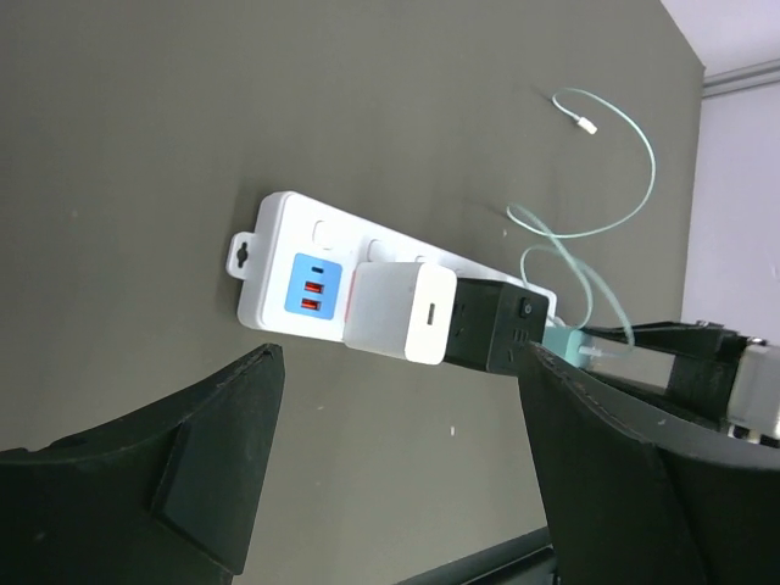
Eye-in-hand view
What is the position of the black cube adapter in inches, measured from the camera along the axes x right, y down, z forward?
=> (2.5, 0.6, 11.7)
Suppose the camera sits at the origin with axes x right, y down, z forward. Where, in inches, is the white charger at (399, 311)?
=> (0.1, 0.4, 10.2)
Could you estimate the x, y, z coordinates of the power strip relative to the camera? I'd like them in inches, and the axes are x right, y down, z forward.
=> (-2.1, -0.8, 10.5)
